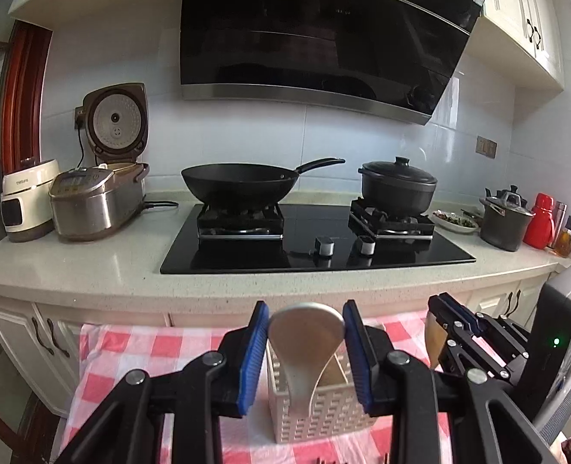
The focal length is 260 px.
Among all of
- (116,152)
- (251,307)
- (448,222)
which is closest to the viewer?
(251,307)

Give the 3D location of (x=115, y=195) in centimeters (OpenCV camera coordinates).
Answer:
(-45.4, -10.1, 59.9)

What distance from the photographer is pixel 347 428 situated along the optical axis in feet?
0.903

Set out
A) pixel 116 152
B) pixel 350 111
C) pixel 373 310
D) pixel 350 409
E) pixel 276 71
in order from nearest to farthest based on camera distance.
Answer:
pixel 350 409 → pixel 373 310 → pixel 276 71 → pixel 116 152 → pixel 350 111

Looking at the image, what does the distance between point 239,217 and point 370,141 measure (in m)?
0.644

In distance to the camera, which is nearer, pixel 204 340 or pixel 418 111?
pixel 204 340

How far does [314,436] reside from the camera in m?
0.269

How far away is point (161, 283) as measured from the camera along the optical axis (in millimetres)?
446

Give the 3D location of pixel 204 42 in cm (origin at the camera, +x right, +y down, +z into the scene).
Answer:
(-24.4, -54.7, 59.7)

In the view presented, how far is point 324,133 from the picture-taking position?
3.079ft

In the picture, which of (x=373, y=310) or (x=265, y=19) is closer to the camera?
(x=373, y=310)

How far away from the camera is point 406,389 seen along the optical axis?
5.7cm

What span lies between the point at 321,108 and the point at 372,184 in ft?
1.274

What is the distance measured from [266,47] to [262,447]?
2.960ft

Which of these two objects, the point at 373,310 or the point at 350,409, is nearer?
the point at 350,409

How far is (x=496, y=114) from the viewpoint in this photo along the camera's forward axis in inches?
38.52

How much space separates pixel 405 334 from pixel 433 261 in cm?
21.6

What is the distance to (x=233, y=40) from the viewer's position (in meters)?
0.608

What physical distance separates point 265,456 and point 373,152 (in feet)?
3.386

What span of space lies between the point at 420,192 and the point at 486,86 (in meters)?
0.961

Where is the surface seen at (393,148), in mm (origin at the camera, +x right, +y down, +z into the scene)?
(438, -351, 995)

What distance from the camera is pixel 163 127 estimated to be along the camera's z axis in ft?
2.746

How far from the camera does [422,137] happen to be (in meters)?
0.994
